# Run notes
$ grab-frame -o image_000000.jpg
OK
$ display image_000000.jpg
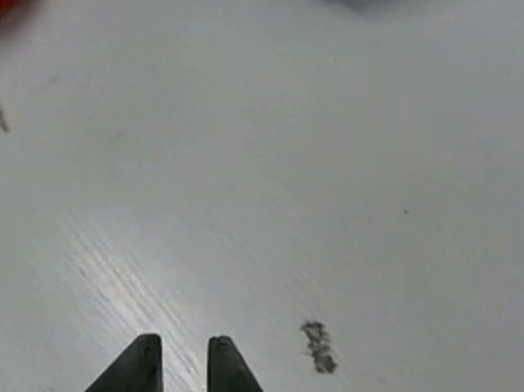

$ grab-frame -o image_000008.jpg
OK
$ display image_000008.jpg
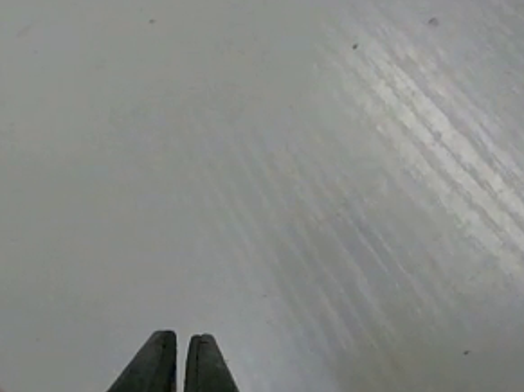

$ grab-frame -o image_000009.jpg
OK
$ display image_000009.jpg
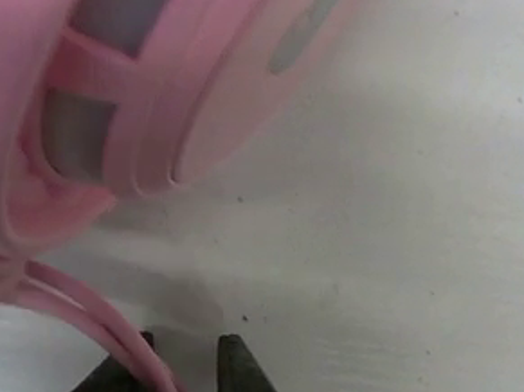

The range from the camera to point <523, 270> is 162 mm.
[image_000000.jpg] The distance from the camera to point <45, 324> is 373 mm.
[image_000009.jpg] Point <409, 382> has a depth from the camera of 159 mm.
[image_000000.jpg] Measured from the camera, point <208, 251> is 385 mm away.
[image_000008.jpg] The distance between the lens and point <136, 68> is 228 mm.
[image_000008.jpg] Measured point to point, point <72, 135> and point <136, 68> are 31 mm apart.
